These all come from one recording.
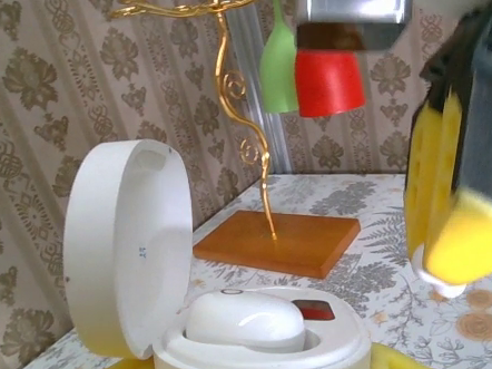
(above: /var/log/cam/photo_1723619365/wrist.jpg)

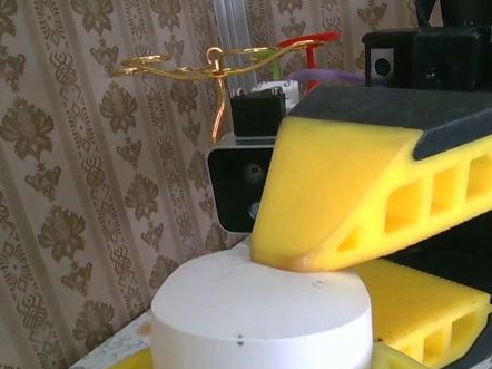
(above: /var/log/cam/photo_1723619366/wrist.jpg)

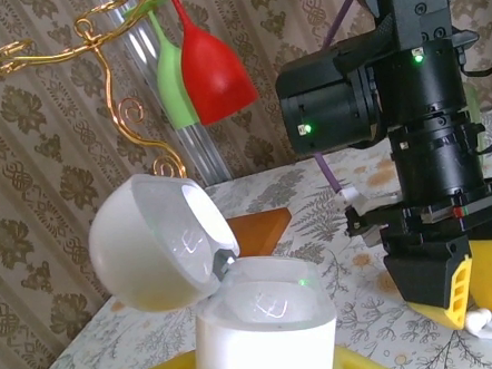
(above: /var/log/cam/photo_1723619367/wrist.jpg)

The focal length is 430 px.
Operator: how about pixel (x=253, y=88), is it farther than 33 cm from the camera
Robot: yes
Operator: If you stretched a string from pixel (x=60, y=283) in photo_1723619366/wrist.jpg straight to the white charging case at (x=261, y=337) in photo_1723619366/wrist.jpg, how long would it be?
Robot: I'd say 55.9 cm.
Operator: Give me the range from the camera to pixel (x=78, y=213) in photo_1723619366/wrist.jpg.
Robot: I'd say 58.1 cm.
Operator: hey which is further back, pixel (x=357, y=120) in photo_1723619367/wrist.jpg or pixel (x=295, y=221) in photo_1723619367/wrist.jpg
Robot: Pixel (x=295, y=221) in photo_1723619367/wrist.jpg sits farther back.
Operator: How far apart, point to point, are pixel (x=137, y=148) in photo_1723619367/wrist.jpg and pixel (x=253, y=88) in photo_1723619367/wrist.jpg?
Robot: approx 33.4 cm
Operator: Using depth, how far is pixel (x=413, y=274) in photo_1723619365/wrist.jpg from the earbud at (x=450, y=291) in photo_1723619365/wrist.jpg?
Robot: My estimate is 34.1 cm.
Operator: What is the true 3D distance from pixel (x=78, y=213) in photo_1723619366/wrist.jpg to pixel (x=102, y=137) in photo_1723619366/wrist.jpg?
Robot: My estimate is 11.2 cm.
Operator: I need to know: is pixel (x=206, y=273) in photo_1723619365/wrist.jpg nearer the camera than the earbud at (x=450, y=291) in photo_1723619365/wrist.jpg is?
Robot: no
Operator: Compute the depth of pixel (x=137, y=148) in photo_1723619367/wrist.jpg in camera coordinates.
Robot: Approximately 81.1 cm.
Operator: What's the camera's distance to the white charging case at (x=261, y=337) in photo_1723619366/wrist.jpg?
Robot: Close to 6.3 cm.
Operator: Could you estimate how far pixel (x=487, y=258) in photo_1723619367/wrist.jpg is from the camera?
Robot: Close to 31.2 cm.
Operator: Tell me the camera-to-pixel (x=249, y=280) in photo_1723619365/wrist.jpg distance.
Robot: It's about 54.8 cm away.
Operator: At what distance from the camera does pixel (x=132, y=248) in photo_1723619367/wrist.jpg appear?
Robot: 6.1 cm.
